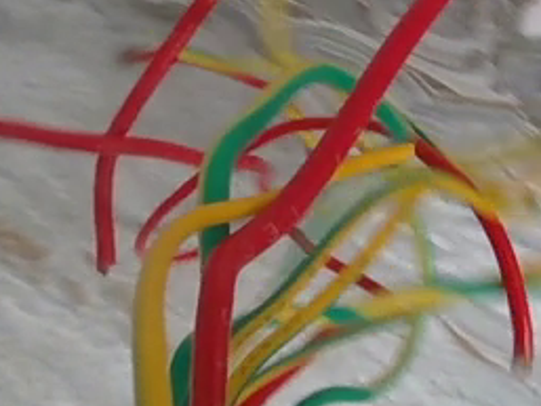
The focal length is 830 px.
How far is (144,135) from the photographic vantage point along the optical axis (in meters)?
0.227

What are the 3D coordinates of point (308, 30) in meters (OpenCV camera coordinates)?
(0.011, -0.052, 0.250)

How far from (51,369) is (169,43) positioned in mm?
95

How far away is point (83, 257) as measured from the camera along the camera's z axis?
217mm

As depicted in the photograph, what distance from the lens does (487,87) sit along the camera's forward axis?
27.3 cm

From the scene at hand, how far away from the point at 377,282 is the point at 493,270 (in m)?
0.041

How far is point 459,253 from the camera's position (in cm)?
26.3

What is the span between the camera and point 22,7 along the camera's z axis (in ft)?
0.713

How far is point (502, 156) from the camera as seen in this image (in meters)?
0.273

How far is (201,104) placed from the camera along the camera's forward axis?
23.5cm

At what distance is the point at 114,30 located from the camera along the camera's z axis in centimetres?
22.7

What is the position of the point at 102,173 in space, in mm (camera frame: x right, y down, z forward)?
(-46, -8, 221)

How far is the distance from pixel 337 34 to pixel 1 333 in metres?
0.132

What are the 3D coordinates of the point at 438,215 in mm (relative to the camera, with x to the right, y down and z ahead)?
(51, 4, 262)

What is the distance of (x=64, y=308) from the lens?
0.702 feet
